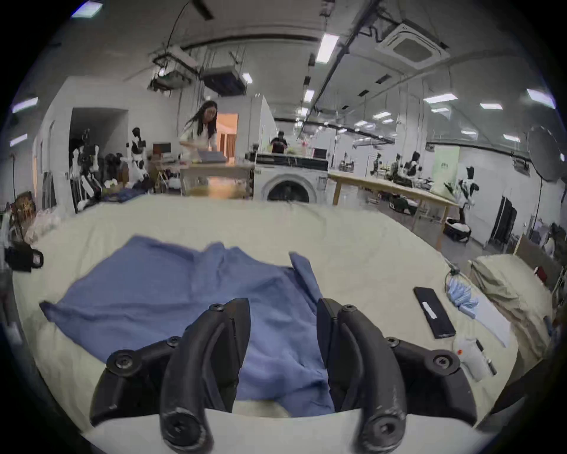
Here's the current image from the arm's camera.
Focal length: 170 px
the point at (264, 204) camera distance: 89 centimeters
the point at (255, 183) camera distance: 131 centimeters
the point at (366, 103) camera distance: 630 centimeters
